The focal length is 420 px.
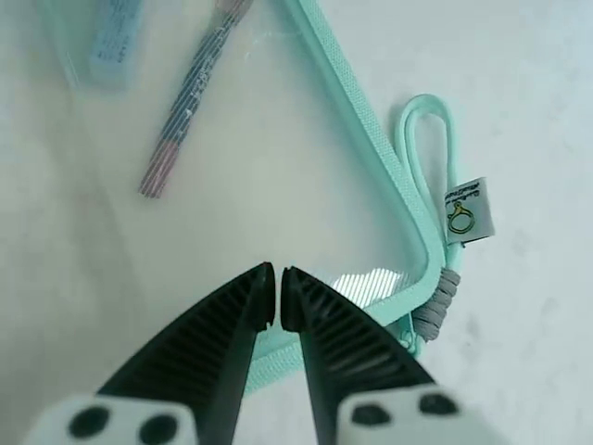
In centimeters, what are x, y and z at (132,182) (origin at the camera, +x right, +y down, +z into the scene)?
(-8.2, -1.9, 19.8)

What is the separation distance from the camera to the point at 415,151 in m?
0.246

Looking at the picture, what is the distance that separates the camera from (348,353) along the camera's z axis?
0.095 m

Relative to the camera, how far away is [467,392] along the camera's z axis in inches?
8.42

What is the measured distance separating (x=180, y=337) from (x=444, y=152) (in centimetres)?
20.5

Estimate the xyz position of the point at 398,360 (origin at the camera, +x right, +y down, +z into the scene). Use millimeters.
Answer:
(20, 30, 93)

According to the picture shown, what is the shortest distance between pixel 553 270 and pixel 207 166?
211 millimetres

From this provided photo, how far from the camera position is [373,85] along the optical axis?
10.05 inches

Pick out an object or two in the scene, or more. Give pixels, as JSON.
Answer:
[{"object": "clear sheet", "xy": [306, 185]}]

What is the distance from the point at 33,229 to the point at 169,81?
9.8 cm

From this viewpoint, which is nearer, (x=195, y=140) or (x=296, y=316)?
(x=296, y=316)

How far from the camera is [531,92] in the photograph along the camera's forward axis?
0.293 metres

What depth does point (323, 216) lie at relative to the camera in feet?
0.725

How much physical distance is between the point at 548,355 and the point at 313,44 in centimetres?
22.3

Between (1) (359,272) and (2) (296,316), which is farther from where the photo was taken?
(1) (359,272)

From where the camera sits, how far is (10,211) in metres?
0.179

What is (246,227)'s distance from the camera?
20.7 cm

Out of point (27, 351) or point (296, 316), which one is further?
point (27, 351)
